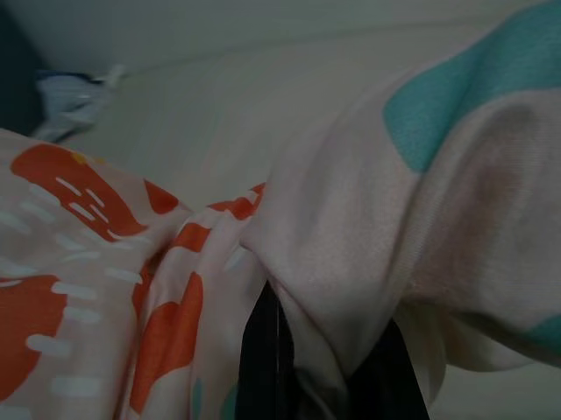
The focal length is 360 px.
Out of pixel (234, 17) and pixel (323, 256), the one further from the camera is pixel (234, 17).
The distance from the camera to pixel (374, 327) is 6 cm.
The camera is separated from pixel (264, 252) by 7 cm.
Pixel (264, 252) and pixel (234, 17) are 96 cm apart.
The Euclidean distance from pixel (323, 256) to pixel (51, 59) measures 123 cm.
